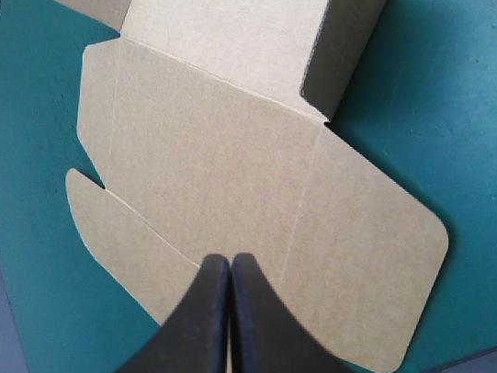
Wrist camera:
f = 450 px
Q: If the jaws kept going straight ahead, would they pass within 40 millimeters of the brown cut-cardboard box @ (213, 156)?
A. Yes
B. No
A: B. No
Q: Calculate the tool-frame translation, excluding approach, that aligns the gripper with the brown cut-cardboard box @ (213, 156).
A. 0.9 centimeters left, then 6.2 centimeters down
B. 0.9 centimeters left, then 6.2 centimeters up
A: A. 0.9 centimeters left, then 6.2 centimeters down
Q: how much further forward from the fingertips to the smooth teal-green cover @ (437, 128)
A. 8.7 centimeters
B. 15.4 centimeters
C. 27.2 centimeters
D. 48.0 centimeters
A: B. 15.4 centimeters
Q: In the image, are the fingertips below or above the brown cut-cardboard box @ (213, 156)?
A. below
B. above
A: A. below
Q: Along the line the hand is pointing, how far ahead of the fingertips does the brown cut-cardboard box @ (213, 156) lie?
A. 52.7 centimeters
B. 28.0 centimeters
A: B. 28.0 centimeters
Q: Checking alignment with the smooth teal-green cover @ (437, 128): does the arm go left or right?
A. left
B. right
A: B. right
